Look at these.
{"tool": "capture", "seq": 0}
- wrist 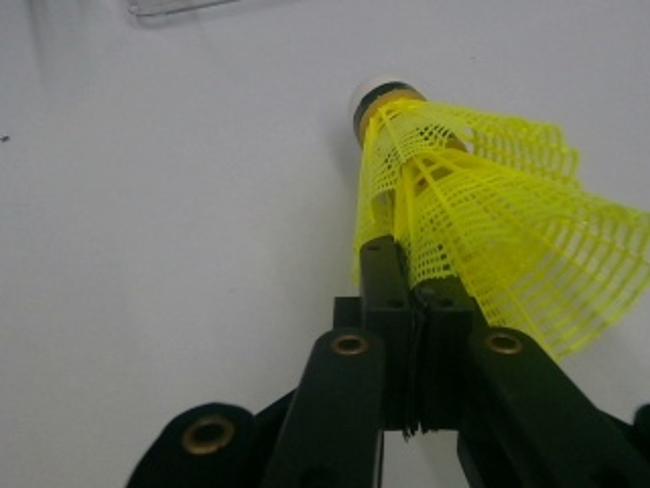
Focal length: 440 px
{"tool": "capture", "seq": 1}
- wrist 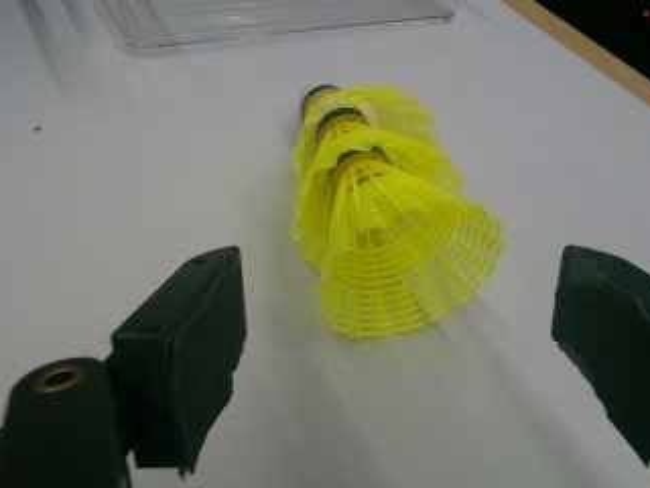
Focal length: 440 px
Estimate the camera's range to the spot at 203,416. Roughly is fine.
Estimated at 7 cm.
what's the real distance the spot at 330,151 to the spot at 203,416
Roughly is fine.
I'd say 11 cm.
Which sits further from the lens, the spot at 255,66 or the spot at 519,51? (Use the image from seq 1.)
The spot at 519,51 is the more distant one.
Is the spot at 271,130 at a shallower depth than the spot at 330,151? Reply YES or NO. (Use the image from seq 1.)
NO
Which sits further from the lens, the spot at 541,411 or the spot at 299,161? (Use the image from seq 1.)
The spot at 299,161 lies farther out.
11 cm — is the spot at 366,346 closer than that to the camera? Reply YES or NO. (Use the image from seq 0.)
YES
